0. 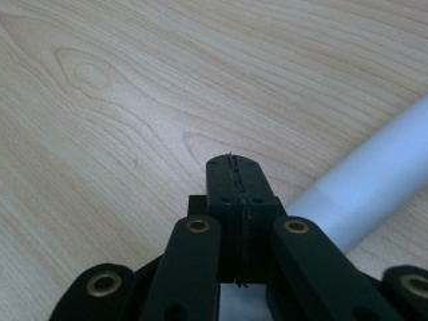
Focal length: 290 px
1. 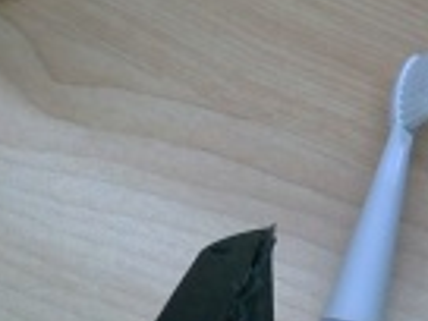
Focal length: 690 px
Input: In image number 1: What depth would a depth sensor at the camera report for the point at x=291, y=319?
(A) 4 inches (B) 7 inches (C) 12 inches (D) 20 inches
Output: (B)
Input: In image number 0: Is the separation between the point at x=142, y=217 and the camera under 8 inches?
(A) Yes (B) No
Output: (A)
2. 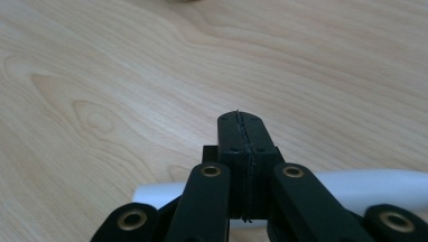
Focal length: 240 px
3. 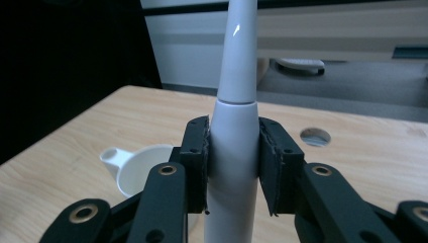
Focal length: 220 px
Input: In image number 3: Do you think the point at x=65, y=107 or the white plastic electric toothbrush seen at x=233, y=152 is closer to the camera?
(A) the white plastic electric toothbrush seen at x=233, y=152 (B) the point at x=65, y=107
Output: (A)
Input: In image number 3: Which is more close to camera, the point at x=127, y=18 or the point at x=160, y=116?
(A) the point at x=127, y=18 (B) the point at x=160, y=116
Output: (B)
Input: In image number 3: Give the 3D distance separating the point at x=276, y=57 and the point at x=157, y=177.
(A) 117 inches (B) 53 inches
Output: (B)
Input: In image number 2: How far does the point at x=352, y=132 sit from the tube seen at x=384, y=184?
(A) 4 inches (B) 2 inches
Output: (B)
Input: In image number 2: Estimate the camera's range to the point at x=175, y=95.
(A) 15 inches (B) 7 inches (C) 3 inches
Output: (B)
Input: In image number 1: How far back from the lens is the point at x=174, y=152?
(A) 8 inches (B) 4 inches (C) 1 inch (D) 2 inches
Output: (A)
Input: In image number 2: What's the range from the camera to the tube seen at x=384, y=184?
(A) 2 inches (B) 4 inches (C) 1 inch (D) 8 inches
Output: (B)
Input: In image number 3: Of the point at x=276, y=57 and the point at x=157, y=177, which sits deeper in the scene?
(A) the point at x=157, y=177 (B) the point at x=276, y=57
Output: (B)
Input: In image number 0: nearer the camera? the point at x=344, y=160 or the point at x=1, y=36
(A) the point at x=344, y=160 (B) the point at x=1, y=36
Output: (A)
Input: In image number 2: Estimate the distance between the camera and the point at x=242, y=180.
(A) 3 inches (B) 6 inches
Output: (A)
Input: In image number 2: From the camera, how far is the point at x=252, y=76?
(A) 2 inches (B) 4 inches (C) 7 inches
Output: (C)
